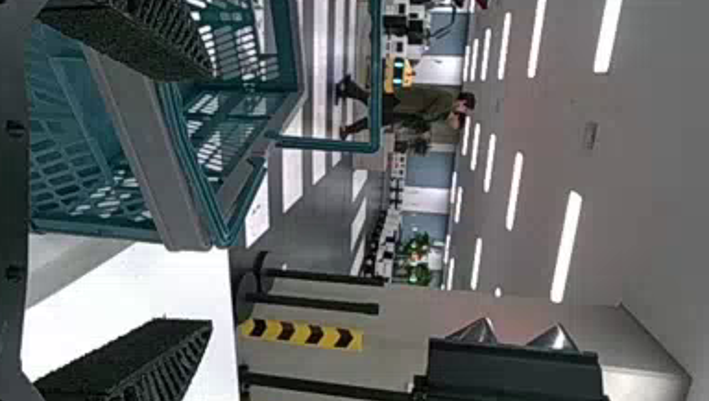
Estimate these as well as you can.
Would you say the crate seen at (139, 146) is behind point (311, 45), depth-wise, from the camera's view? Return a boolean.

false

